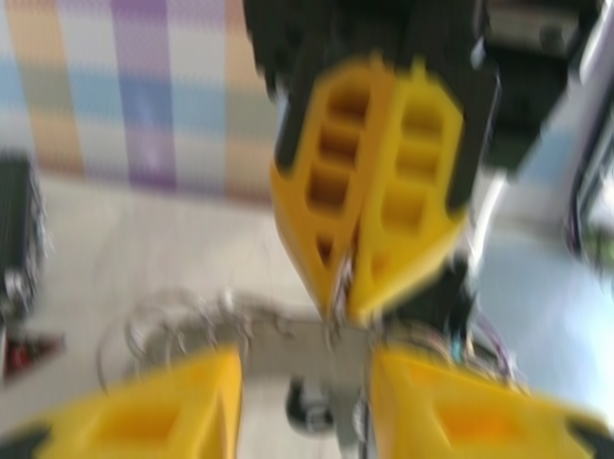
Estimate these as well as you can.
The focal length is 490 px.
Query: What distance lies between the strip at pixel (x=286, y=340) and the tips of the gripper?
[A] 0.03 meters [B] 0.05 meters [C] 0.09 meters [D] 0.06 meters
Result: A
